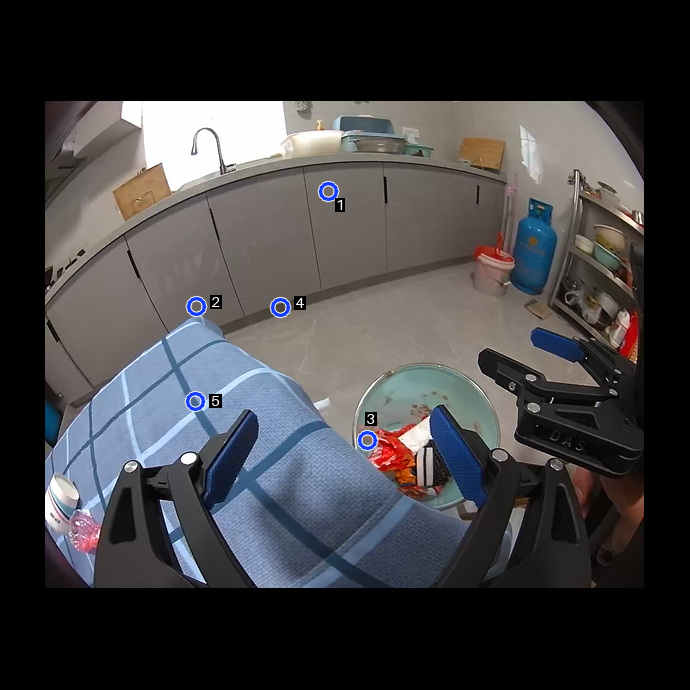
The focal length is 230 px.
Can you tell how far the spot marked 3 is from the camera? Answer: 32.4 centimetres.
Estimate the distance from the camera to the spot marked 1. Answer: 87.9 centimetres.
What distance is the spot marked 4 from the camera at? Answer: 118.0 centimetres.
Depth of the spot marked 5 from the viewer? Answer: 22.5 centimetres.
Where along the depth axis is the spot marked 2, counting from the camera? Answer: 95.0 centimetres.
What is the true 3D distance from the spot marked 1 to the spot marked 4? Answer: 63.9 centimetres.
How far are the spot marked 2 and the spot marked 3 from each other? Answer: 102.6 centimetres.
